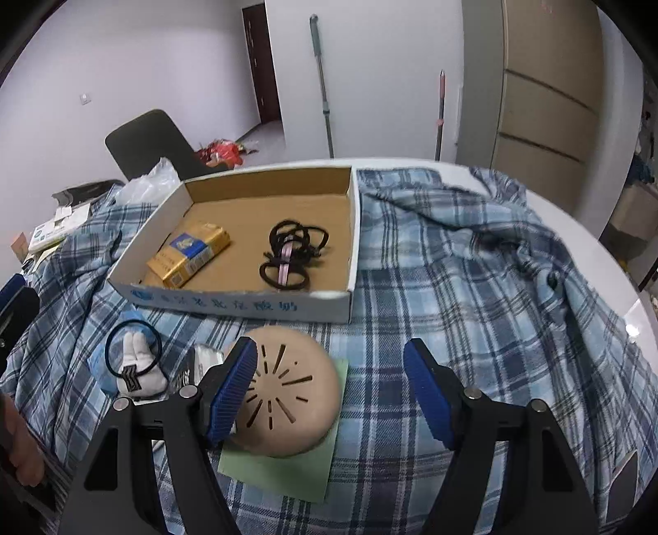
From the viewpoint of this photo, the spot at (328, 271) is 22.1 centimeters away.
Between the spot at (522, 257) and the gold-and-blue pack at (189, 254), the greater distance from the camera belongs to the gold-and-blue pack at (189, 254).
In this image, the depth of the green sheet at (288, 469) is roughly 11.5 centimeters.
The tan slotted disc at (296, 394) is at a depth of 12.7 centimeters.
